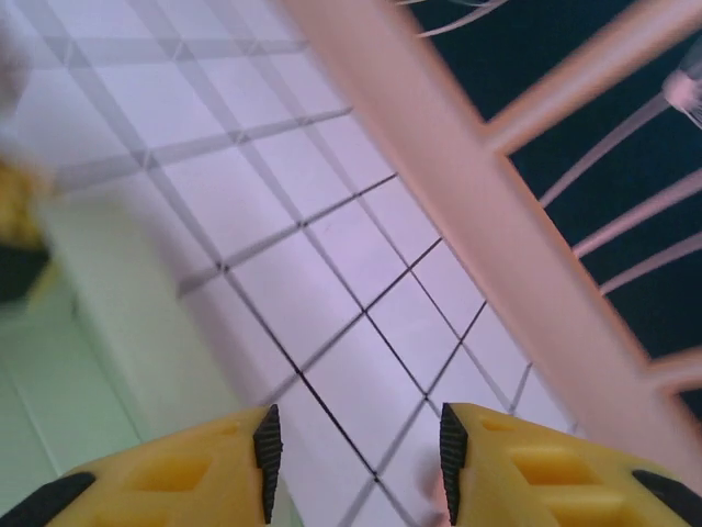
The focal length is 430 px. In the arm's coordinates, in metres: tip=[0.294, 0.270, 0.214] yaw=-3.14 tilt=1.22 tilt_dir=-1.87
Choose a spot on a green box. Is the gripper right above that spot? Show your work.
Green box: pixel (99, 318)
Spot straight below the gripper: (116, 524)
Offset right in the image ≈ -0.050 m
Offset up in the image ≈ 0.051 m
Image right, in the arm's axes = (cos(yaw), sin(yaw)) = (cos(-3.14), sin(-3.14)) = (-1.000, -0.002)
Image up, in the arm's axes = (-sin(yaw), cos(yaw)) = (0.002, -1.000)
Move = offset right × image right + offset up × image up = -0.050 × (-1.000, -0.002) + 0.051 × (0.002, -1.000) = (0.050, -0.051) m
Target = tip + move = (0.294, 0.270) + (0.050, -0.051) = (0.344, 0.219) m
Distance to move = √(0.050² + (-0.051)²) = 0.071 m
Lined up (within 0.02 m)? 0.071 ≥ 0.02, so no
